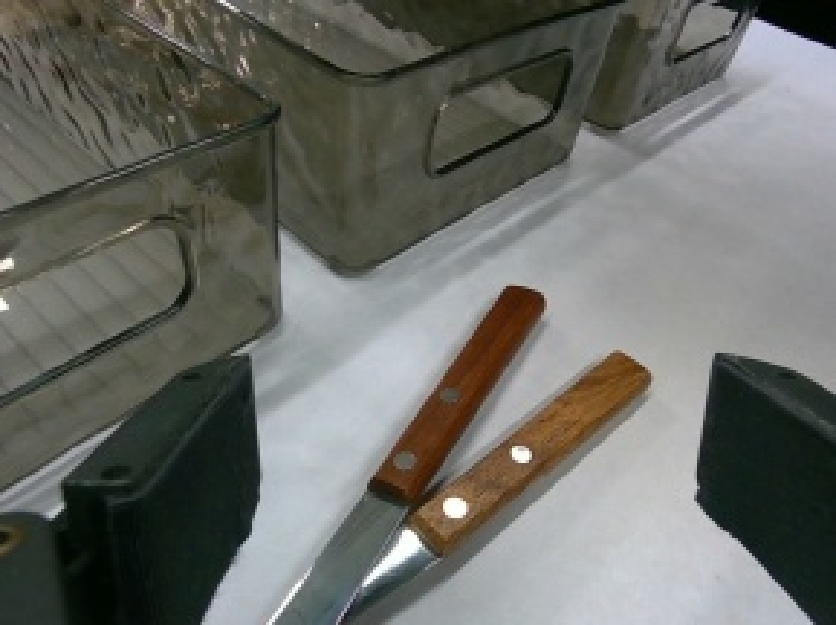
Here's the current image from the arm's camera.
Input: how wide the wooden handle near [429, 441] is? Answer in a sentence.
Output: The true width of the wooden handle near [429, 441] is 1.4 cm.
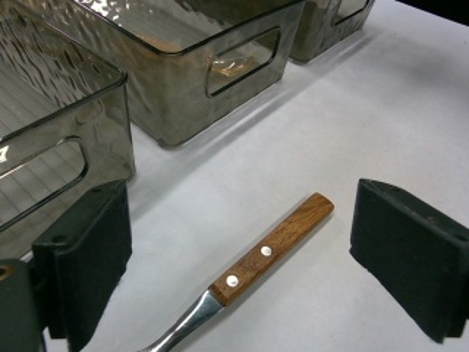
Input: how wide the short riveted wooden handle near [286, 235] is? Answer in a sentence.
Output: The true width of the short riveted wooden handle near [286, 235] is 1.3 cm.
